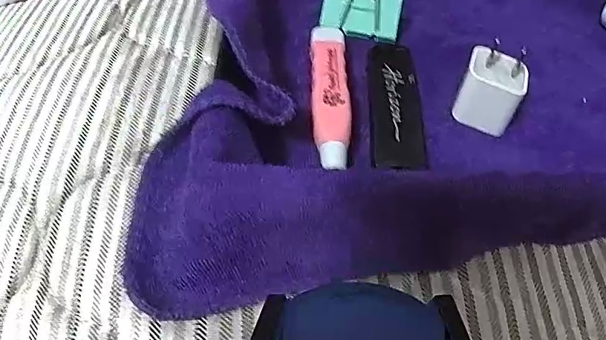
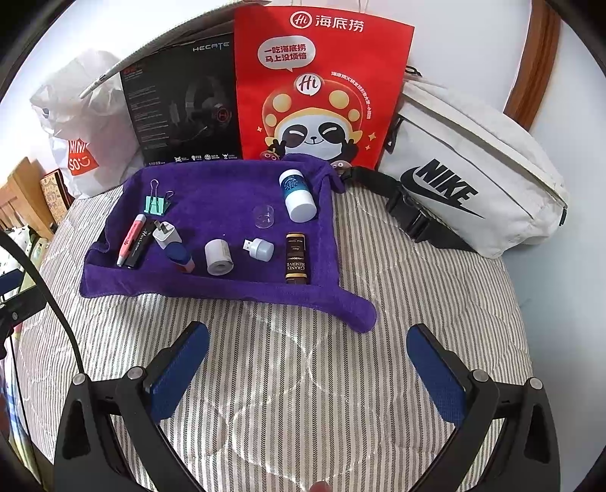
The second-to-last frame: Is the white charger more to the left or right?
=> right
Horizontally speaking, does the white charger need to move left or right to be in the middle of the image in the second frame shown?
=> right
